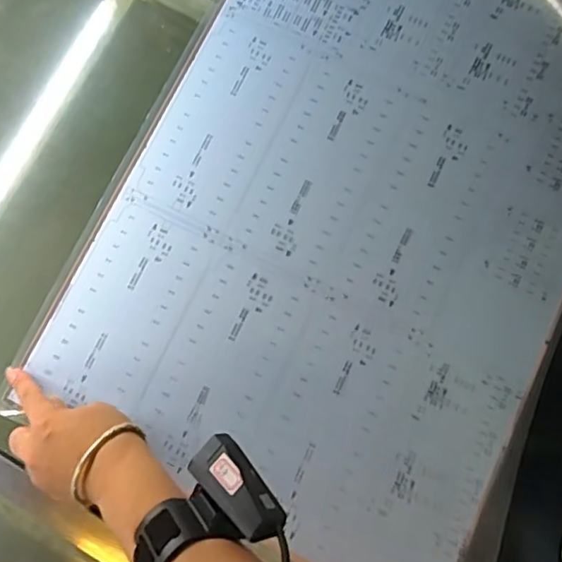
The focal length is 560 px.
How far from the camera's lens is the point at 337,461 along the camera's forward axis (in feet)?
1.644

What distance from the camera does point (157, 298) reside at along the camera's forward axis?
51.8cm

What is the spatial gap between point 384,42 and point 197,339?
34.0cm

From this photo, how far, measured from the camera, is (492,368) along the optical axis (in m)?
0.526

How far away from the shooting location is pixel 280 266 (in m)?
0.523

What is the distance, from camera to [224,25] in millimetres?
532

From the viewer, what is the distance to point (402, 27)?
1.777 ft

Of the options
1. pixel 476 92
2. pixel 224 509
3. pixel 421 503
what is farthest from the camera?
pixel 476 92

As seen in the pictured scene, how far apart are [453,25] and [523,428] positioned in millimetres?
381

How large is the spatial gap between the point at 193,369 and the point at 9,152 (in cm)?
27.1

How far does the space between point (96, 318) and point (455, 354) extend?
0.325 meters

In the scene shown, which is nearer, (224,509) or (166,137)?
(224,509)

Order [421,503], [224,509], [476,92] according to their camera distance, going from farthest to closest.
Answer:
[476,92], [421,503], [224,509]

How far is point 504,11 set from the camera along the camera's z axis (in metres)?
0.545

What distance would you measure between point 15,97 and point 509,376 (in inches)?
20.81

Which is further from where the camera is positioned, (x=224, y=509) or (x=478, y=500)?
(x=478, y=500)

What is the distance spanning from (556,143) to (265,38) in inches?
11.74

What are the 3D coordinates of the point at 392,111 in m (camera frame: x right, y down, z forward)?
(0.108, -0.165, 0.537)

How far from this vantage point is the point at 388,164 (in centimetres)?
53.3

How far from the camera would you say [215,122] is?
1.732ft

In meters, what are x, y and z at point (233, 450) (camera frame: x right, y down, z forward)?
(-0.034, 0.115, 0.408)

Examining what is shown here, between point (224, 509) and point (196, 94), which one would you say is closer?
point (224, 509)

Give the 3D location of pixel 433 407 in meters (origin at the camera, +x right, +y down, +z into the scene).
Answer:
(0.131, 0.107, 0.515)
